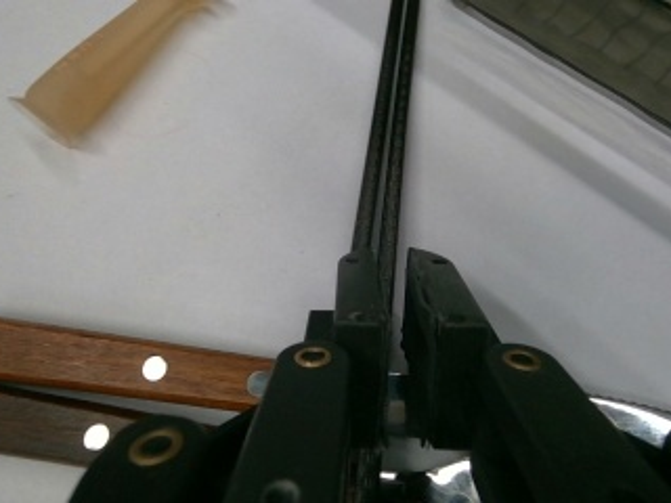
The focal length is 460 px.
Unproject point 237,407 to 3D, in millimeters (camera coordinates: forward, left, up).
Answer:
(109, 23, -37)

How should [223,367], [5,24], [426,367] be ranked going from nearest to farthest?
[426,367] → [223,367] → [5,24]

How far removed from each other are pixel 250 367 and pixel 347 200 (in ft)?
0.17

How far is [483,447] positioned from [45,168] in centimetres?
15.7

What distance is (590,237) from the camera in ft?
0.40

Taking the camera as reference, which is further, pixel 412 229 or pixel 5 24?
pixel 5 24

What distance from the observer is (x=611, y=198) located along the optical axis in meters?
0.12

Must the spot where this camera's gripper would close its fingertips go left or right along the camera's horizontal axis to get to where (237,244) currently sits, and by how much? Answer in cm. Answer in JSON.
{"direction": "left", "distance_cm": 3.9}

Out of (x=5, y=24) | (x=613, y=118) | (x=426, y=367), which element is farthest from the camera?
(x=5, y=24)

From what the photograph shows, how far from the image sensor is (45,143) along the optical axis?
0.516 ft

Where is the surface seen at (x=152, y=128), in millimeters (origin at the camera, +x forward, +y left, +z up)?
(154, 62, 41)

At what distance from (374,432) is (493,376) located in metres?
0.02

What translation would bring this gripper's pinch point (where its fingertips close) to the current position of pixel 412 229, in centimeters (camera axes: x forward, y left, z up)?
(1.0, -0.9, 1.3)

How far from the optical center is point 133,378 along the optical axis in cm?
11.3

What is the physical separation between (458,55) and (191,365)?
127mm

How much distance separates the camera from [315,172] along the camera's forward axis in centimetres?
13.9

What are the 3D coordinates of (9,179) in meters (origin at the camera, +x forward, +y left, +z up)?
(0.153, 0.108, 0.024)

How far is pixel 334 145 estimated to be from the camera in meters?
0.14

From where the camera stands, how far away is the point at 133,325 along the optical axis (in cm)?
12.7

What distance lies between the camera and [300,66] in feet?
0.52

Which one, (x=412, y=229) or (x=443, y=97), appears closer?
(x=412, y=229)

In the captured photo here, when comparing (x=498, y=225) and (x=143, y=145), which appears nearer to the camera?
(x=498, y=225)

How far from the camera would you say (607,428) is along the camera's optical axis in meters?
0.05

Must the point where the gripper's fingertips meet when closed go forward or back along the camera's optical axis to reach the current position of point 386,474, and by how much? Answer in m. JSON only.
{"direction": "back", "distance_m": 0.032}

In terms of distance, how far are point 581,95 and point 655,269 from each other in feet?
0.19

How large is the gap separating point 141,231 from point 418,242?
0.08 meters

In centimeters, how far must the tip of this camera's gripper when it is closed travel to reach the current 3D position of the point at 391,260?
0.7
